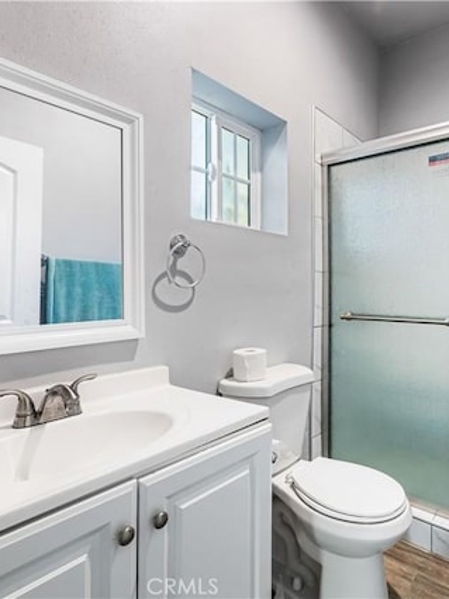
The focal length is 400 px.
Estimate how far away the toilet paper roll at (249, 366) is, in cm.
154.4
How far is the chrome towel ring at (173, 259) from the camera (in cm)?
139.0
